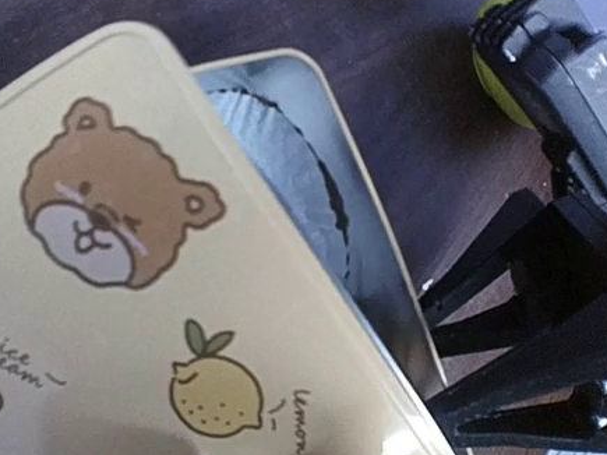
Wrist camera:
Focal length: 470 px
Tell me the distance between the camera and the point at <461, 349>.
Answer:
17.6 cm
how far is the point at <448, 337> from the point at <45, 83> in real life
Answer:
16.0 cm
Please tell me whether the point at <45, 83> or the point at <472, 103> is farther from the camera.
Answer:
the point at <472, 103>
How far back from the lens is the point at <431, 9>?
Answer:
27.3 cm
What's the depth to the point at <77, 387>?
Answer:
8.1 cm
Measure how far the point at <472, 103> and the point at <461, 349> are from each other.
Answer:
16.9 cm
